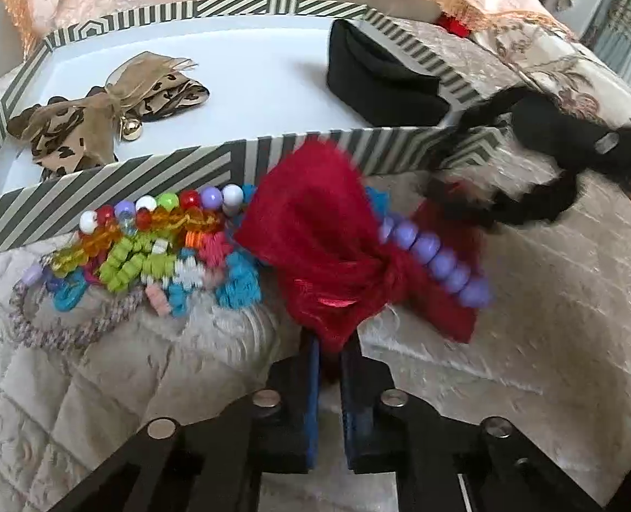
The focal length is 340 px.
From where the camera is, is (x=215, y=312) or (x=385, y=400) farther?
(x=215, y=312)

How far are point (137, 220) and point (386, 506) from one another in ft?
0.456

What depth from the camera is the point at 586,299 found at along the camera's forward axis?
0.166m

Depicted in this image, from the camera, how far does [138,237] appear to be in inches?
4.62

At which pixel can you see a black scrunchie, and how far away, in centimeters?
(523, 203), 11.1 centimeters

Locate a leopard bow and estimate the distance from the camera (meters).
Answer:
[111, 115], 0.144 meters

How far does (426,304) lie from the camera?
0.136 metres

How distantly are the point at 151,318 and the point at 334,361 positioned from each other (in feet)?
0.243

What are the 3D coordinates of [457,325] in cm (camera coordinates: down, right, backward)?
(3.0, 6.1, -13.5)

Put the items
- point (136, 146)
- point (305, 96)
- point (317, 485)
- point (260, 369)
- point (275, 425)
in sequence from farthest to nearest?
1. point (305, 96)
2. point (136, 146)
3. point (260, 369)
4. point (317, 485)
5. point (275, 425)

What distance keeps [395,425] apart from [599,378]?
160mm

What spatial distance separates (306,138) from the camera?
0.461ft

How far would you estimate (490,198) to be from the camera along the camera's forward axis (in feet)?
0.385

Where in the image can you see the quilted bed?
(28, 389)

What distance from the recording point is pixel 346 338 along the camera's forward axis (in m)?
0.110

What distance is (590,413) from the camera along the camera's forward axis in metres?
0.122

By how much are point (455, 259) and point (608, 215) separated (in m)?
0.243

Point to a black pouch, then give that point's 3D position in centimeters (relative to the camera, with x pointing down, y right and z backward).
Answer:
(385, 82), at (-10.7, 4.3, -18.6)

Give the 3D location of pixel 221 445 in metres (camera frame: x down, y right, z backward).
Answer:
(0.042, -0.021, -0.065)

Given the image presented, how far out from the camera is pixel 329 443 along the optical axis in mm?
107

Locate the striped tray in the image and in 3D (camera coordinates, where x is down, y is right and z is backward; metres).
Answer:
(83, 192), at (-0.026, -0.097, -0.115)

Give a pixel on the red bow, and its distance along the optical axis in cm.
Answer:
[319, 236], 10.8 cm

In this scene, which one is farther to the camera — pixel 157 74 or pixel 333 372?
pixel 157 74
